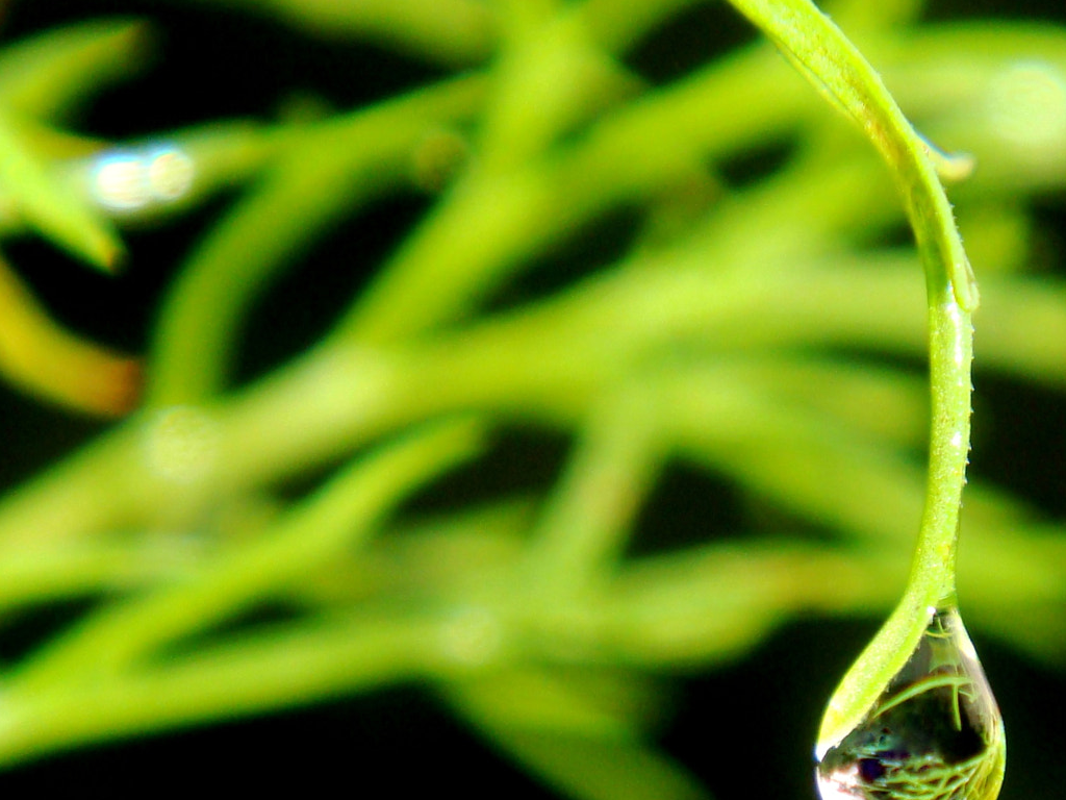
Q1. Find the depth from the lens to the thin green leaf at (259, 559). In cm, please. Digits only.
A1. 5.7

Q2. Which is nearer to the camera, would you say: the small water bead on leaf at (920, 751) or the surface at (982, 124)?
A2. small water bead on leaf at (920, 751)

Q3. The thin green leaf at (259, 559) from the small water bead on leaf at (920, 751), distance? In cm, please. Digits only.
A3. 1.7

